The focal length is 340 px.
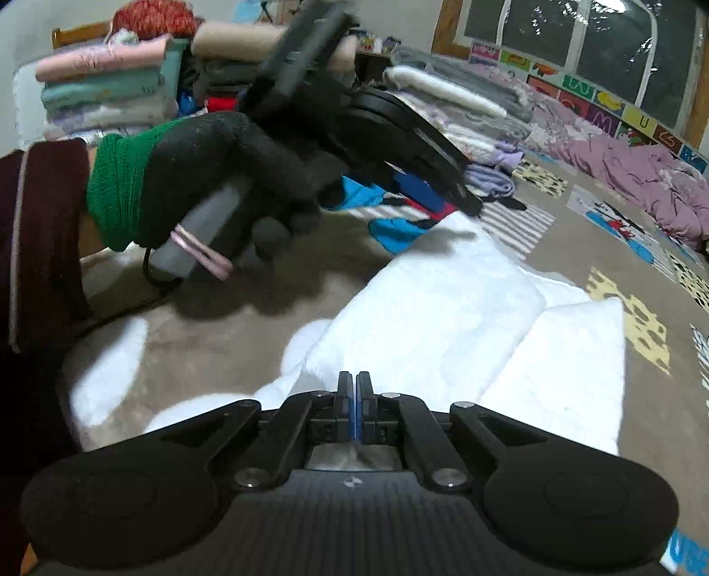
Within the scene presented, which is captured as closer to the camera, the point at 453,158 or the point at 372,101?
the point at 372,101

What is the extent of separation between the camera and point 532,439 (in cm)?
6.8

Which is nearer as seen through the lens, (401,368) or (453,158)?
(401,368)

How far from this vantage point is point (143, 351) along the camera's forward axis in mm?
170

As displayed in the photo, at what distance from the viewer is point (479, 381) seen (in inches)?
6.08

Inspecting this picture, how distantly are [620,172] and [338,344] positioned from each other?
142.9cm

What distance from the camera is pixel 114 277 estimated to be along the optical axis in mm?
212

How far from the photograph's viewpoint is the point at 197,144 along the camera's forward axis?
0.142m

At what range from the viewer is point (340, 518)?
4.5cm

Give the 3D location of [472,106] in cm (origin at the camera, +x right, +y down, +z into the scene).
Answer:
(18.3, -28.3, 44.6)

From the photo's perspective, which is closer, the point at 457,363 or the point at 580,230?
the point at 457,363

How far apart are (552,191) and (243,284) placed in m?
0.693

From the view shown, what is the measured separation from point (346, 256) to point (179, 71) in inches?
43.58

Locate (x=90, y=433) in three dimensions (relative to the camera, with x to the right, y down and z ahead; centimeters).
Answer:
(-13.8, 7.4, 12.3)

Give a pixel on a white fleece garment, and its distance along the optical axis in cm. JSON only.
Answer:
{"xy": [468, 312], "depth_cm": 19.2}

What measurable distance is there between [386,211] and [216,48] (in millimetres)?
342

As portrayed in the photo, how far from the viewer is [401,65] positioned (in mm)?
471

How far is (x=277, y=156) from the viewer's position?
156mm
